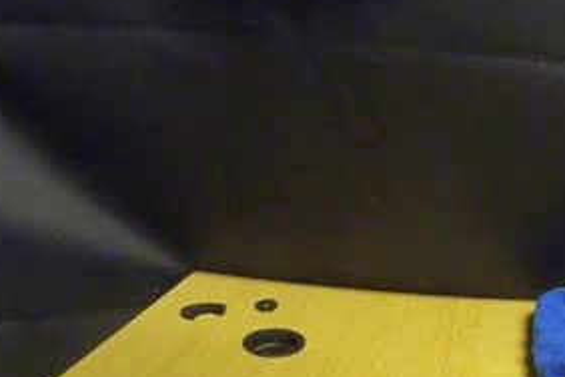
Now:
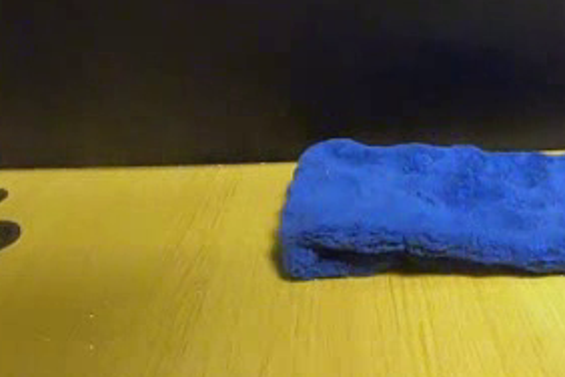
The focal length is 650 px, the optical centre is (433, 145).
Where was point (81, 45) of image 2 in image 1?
[372, 194]
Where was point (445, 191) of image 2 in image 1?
out of view
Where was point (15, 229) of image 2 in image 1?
[298, 337]
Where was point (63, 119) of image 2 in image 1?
[340, 248]
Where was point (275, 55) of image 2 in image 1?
[533, 219]
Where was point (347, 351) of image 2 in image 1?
out of view
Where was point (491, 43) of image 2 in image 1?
out of view
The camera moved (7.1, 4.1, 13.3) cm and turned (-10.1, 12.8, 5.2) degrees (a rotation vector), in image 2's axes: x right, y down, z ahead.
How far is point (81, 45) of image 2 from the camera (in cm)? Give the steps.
In image 1: (372, 194)
Lens distortion: too large to triangulate
Depth by eye: about 40.7 cm
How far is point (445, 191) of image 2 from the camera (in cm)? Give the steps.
In image 1: out of view, so can't triangulate
Depth by eye: about 41.2 cm
